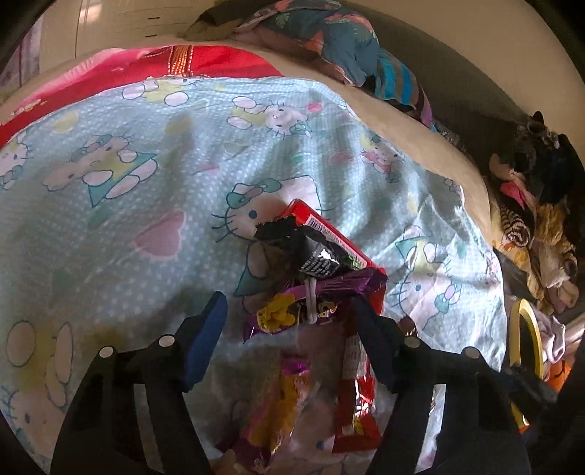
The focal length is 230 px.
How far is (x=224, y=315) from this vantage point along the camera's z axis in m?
0.101

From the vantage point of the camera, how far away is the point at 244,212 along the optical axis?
0.163 metres

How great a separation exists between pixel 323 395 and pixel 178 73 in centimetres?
47.5

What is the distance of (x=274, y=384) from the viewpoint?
9.9 centimetres

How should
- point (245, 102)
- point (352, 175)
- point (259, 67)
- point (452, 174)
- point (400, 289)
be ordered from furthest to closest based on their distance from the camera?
1. point (452, 174)
2. point (259, 67)
3. point (245, 102)
4. point (352, 175)
5. point (400, 289)

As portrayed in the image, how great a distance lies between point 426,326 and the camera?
172 millimetres

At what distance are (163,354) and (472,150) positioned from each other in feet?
5.413

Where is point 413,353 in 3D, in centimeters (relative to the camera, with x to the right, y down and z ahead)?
(4.5, 4.1, 6.6)

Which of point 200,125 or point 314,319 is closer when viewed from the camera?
point 314,319

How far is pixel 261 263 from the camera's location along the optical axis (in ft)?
0.484

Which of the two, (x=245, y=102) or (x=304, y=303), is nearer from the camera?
(x=304, y=303)

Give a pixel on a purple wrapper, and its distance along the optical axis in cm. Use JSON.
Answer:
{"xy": [322, 293], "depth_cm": 11.7}

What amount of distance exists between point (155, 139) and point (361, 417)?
273 mm

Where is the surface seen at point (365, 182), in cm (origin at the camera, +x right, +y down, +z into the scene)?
(8.6, -6.7, 24.4)

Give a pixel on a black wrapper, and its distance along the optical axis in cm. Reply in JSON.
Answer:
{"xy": [311, 253], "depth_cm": 10.8}

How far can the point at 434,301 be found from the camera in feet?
0.611

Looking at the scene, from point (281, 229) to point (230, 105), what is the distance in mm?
235

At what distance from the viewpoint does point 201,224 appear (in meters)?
0.137

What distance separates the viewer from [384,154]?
308 millimetres

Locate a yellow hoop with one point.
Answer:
(527, 329)
